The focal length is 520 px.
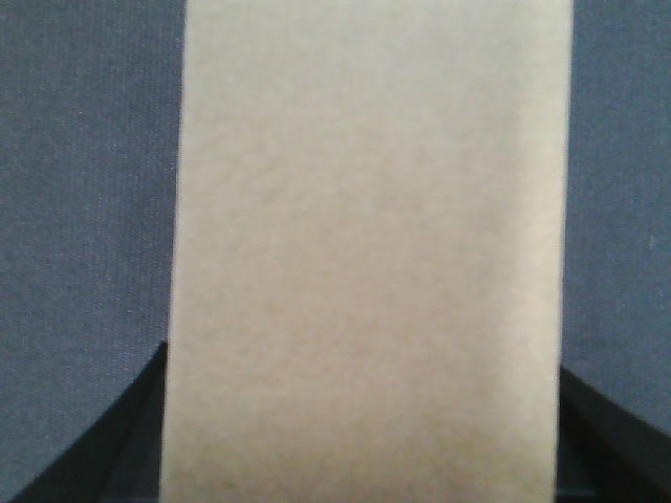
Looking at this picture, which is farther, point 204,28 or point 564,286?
point 564,286

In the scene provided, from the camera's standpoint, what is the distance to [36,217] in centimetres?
21.4

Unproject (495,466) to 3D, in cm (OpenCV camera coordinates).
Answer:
(2.2, 3.1, 7.1)

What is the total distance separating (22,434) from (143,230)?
0.306 feet

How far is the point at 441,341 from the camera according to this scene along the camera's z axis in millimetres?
71

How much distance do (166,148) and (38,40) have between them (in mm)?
69

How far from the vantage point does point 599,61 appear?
0.729 ft

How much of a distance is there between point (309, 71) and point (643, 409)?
206mm

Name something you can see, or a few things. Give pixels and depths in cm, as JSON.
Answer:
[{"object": "box", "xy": [367, 210], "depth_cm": 7.3}]

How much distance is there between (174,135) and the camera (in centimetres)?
21.2

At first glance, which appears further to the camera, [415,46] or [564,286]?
[564,286]

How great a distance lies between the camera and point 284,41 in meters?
0.074

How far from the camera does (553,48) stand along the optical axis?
0.241ft

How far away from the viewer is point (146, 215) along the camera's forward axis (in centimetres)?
21.2

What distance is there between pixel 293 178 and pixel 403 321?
25 millimetres

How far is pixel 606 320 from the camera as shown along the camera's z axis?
0.706 ft

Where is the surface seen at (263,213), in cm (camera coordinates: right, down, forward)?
(-1.0, -0.3, 7.4)
